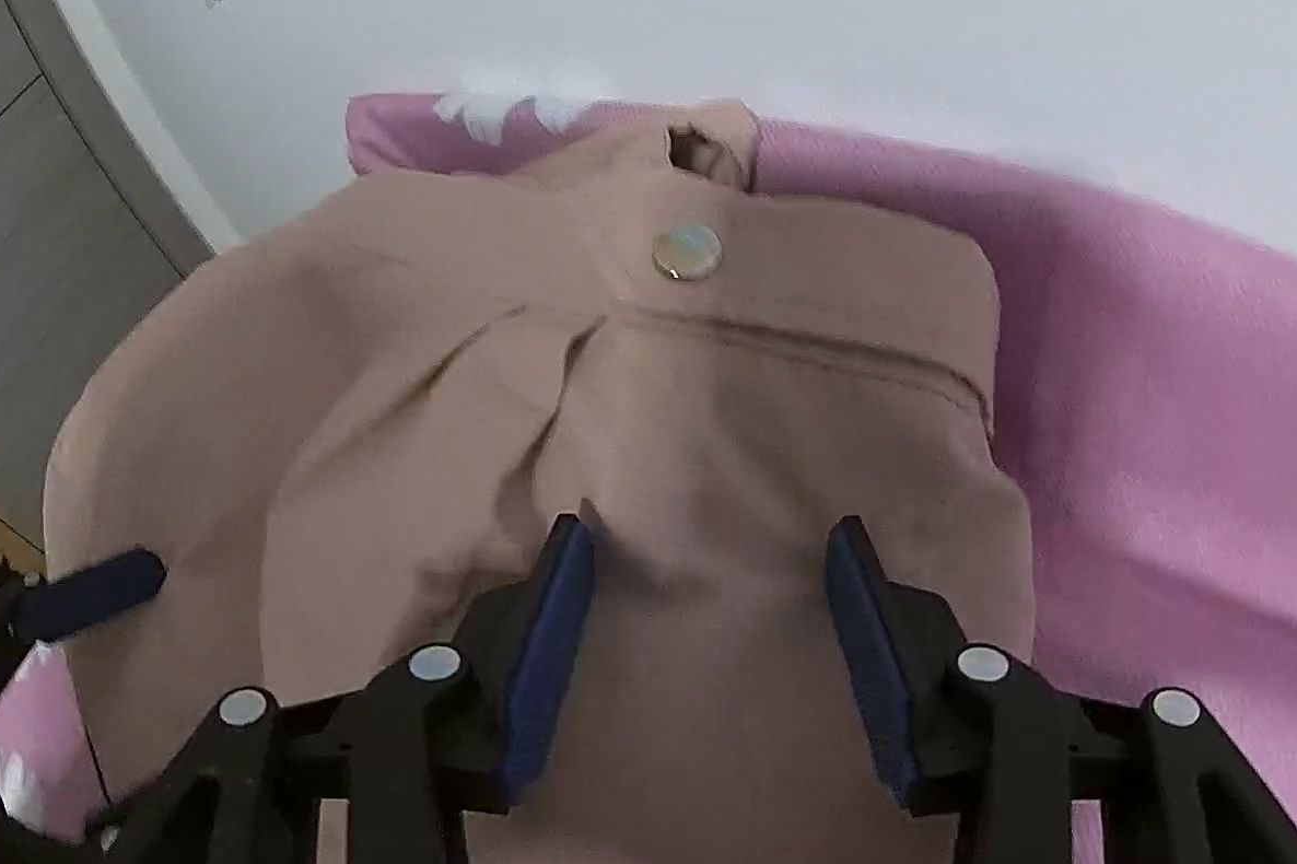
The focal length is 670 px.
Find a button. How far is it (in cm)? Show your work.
Pixel: (686, 248)
Edge pixels: (652, 252), (722, 252)
Apparent size = 722 - 652 = 70 px
Physical size ≈ 1.4 cm
Distance = focal length × physical size / apparent size = 670 × 1.4 / 70 = 13.4 cm
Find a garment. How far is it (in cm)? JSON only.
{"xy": [704, 760], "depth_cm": 9.3}
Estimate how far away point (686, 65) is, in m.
0.18
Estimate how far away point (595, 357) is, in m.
0.13
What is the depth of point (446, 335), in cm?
14.2
